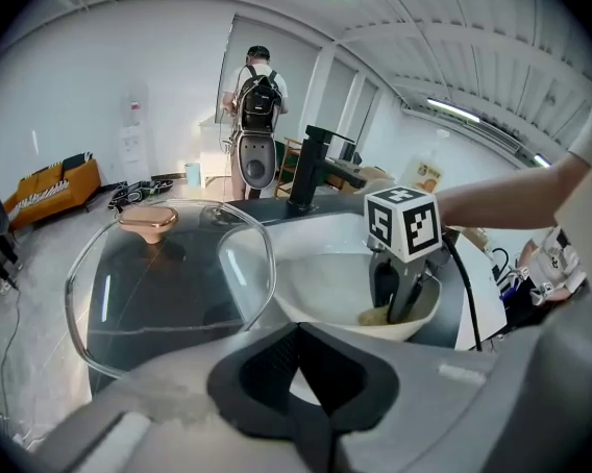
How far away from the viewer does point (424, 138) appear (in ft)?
9.955

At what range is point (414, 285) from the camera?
0.173 m

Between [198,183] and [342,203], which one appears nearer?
[342,203]

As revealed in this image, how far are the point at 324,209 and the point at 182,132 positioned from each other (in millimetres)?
2436

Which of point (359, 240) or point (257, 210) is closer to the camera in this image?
point (257, 210)

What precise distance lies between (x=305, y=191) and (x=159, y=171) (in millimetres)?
2575

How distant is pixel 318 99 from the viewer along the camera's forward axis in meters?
2.280

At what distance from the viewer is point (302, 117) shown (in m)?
2.486

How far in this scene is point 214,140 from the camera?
160.1 cm

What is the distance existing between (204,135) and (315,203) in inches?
75.44

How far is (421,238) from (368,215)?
2.94 inches

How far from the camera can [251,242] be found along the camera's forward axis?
262mm

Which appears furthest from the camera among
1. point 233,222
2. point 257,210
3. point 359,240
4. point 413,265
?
point 359,240

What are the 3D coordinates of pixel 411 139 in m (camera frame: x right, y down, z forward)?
(3.102, -2.654, 3.336)

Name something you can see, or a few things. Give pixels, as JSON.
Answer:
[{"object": "backpack", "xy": [257, 86]}]

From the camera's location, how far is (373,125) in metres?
3.146

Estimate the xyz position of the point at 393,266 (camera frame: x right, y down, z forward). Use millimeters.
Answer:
(140, 42, 203)

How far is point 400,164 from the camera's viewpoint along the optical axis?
3.783 meters
